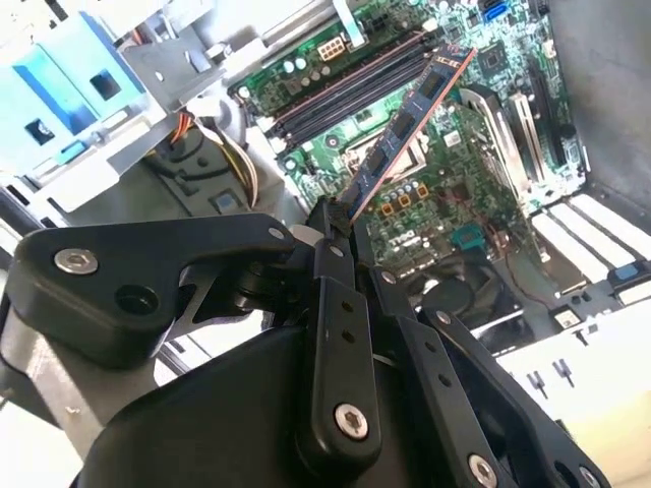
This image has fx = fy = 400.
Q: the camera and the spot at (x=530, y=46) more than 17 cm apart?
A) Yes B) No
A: A) Yes
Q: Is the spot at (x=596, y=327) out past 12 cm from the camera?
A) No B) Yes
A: B) Yes
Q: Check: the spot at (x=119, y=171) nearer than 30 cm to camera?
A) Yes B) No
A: A) Yes
